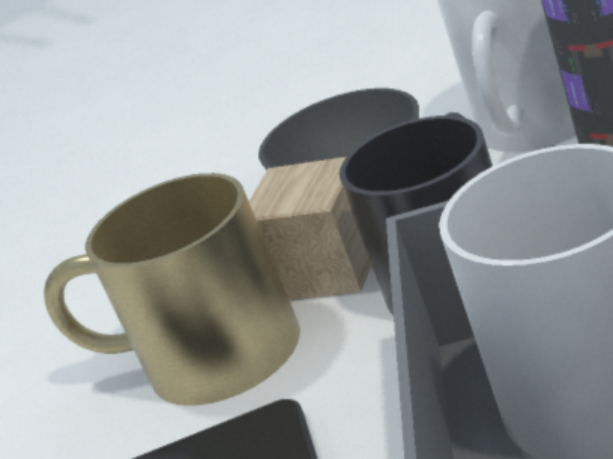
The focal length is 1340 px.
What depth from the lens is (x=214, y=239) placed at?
2.044ft

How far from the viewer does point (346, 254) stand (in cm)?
68.4

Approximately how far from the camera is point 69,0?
4.299 feet

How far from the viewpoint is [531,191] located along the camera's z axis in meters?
0.56

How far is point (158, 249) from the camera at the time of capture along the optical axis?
0.70 meters

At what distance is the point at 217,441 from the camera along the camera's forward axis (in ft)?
2.02

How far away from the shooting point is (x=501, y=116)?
2.358ft

